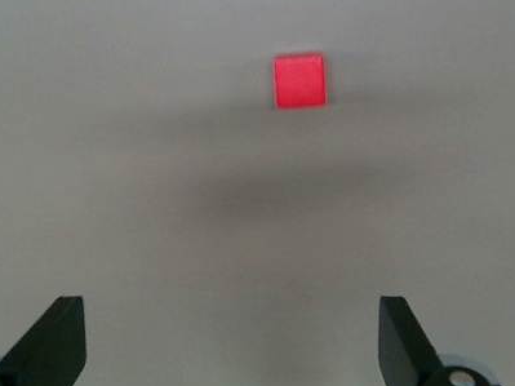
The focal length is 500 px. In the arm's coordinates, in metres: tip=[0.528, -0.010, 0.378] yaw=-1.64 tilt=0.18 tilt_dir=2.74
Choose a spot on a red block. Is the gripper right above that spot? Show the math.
Red block: pixel (300, 80)
Going straight down, the gripper lands at: (274, 93)
Gap right in the picture: about 0.025 m
Gap up in the picture: about 0.012 m
Picture right, in the arm's axes = (cos(yaw), sin(yaw)) = (cos(-1.64), sin(-1.64)) = (-0.069, -0.998)
Picture up, in the arm's axes = (-sin(yaw), cos(yaw)) = (0.998, -0.069)
Move = gap right * picture right + gap up * picture up = 0.025 * (-0.069, -0.998) + 0.012 * (0.998, -0.069) = (0.010, -0.026) m
Target = tip + move = (0.528, -0.010) + (0.010, -0.026) = (0.538, -0.036) m
Length of the move = sqrt(0.010^2 + (-0.026)^2) = 0.028 m
Lined up (within 0.02 m)? 0.028 >= 0.02, so no
